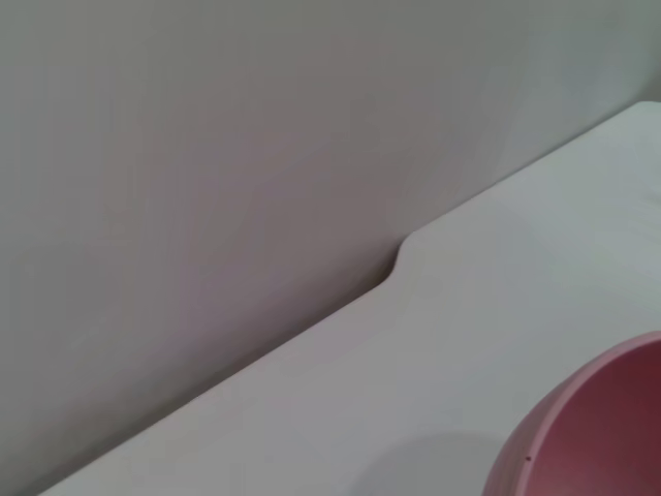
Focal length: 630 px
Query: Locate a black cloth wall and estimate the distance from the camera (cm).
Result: no black cloth wall visible
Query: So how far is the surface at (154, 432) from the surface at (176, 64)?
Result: 19.0cm
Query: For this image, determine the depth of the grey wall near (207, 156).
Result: 28.9cm
